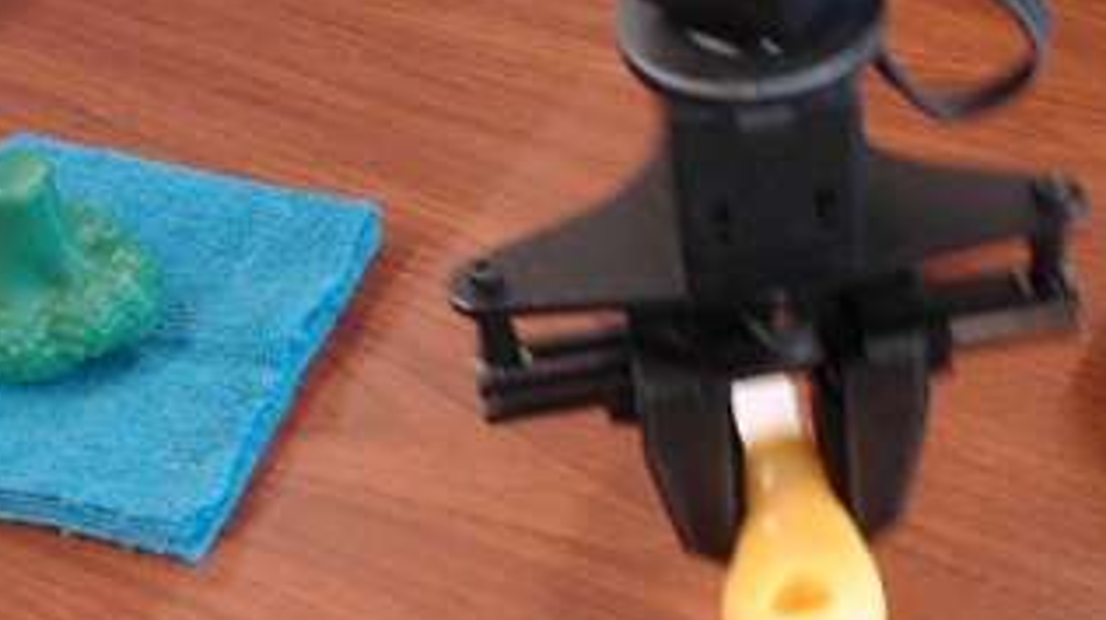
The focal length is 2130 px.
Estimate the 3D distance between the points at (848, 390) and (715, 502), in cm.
3.0
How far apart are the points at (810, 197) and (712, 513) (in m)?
0.068
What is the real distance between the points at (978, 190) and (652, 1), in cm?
7.0
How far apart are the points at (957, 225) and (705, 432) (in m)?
0.053
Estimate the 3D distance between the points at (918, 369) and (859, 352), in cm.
1.0
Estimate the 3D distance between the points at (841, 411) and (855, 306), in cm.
2.9
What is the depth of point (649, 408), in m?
0.343
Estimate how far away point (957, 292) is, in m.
0.354
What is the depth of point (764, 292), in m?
0.331
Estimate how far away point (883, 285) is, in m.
0.346
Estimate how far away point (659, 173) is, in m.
0.352
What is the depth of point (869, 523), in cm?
37.3
